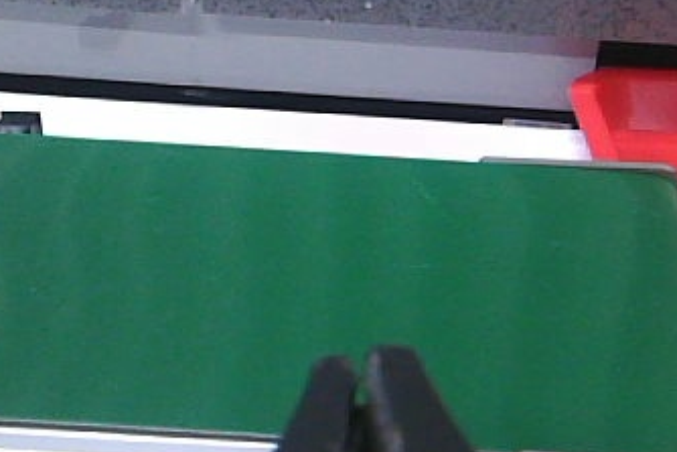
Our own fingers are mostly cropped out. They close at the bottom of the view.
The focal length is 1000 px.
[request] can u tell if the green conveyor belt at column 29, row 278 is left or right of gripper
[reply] left
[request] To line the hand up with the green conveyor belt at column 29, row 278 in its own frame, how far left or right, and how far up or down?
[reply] left 4.1in; down 2.8in
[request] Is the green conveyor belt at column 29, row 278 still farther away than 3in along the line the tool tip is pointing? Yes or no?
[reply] yes
